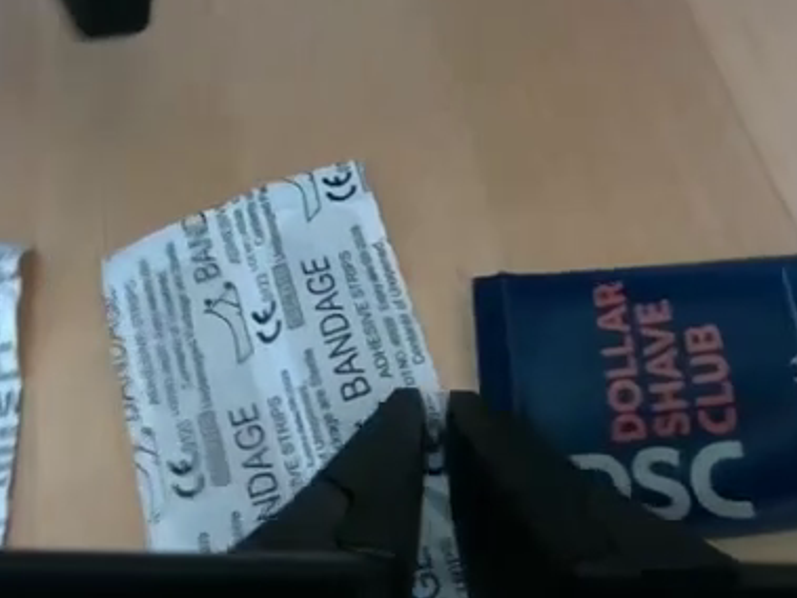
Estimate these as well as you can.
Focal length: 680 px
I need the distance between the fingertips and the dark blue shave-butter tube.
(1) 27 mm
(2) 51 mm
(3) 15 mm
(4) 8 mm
2
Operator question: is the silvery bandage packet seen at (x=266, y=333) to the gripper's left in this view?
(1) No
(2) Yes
2
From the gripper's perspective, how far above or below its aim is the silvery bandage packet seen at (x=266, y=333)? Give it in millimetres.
Up: 7 mm.
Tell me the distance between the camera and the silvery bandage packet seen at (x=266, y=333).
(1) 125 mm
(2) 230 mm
1
